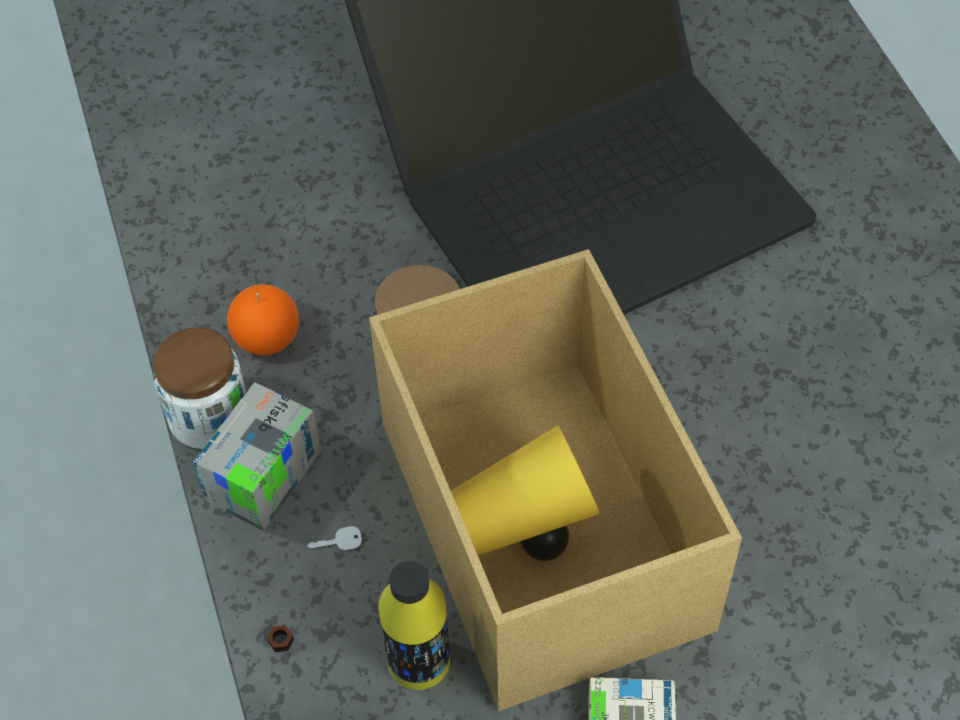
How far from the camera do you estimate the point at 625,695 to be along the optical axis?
1.26m

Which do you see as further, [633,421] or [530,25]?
[530,25]

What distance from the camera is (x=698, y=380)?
146.6cm

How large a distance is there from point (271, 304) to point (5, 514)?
1.00 meters

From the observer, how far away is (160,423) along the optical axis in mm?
2353

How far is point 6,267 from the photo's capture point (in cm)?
252.7

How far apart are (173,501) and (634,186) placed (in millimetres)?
998

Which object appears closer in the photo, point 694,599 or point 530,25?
point 694,599

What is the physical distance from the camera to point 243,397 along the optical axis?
1.38 metres

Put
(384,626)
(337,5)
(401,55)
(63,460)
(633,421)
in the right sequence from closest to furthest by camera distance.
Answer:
(384,626)
(633,421)
(401,55)
(337,5)
(63,460)

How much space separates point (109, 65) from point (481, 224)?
1.565 feet

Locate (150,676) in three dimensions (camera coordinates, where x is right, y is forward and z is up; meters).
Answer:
(-0.451, 2.124, -0.433)

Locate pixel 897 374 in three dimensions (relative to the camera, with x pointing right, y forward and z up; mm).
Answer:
(394, 1466, -14)

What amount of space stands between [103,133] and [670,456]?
74.9 cm

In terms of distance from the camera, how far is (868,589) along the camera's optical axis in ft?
4.40

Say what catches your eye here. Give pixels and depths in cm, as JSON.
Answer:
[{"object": "jar", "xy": [197, 383], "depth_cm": 135.7}, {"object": "key", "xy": [342, 540], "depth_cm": 137.4}]

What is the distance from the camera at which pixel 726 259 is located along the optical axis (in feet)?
5.03

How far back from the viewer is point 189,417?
4.534ft
